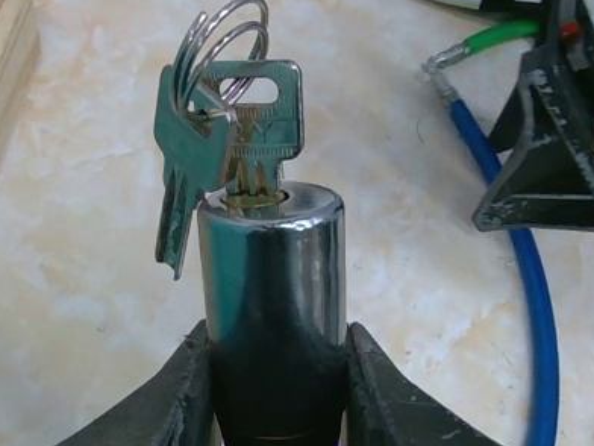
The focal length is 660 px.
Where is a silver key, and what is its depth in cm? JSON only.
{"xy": [270, 122], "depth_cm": 10.6}
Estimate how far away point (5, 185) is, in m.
0.346
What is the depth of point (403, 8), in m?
0.458
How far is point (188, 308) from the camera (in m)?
0.339
